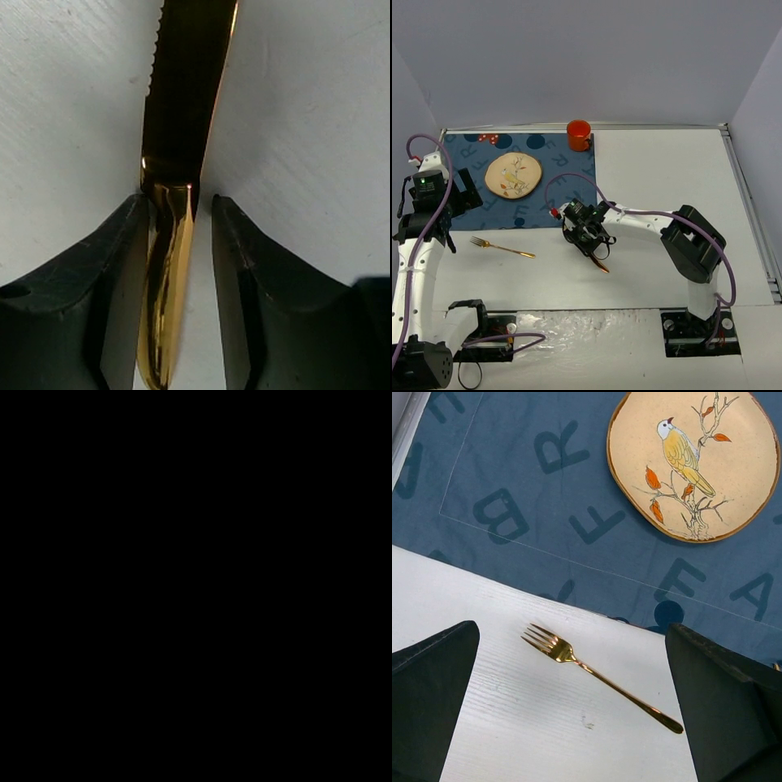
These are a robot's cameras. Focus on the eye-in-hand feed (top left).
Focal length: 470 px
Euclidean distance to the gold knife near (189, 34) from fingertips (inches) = 2.2
